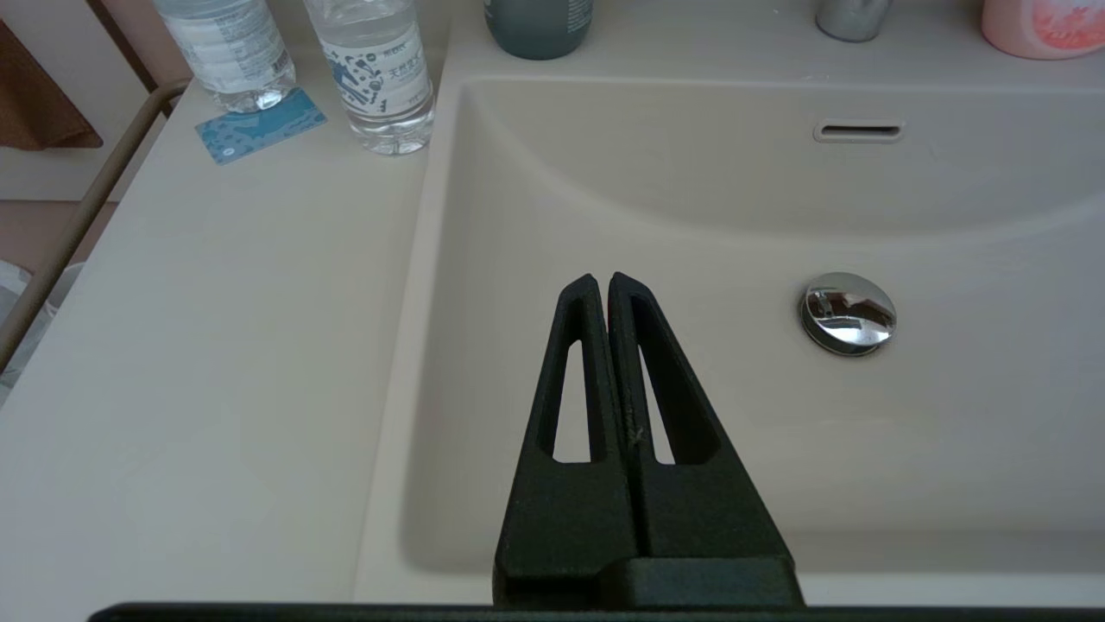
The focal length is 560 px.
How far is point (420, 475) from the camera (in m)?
0.24
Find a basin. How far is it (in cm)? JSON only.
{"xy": [691, 199], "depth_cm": 44.9}
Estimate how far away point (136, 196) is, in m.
0.40
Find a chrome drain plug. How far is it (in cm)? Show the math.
Location: (847, 312)
Edges: (798, 315), (895, 315)
Size in the image = 895 - 798 = 97 px
Physical size ≈ 7.0 cm
Distance = focal length * physical size / size in the image = 560 * 7.0 / 97 = 40.4 cm
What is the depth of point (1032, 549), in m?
0.30
